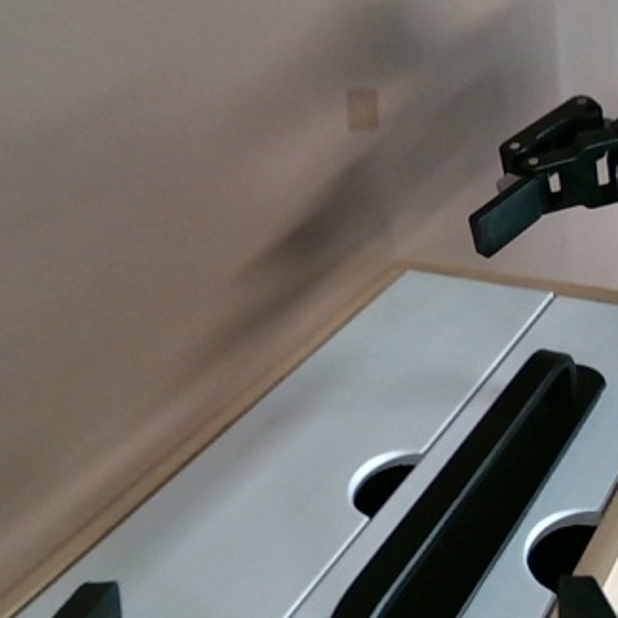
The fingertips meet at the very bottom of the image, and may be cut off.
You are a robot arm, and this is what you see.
Operator: Distance the end effector must still advance to come level with the handle at [463, 552]? Use inches.
Robot: Roughly 3.6 in ahead of the tips.
Operator: From the wrist camera, does the handle at [463, 552] show up left or right of the gripper?
Robot: The answer is right.
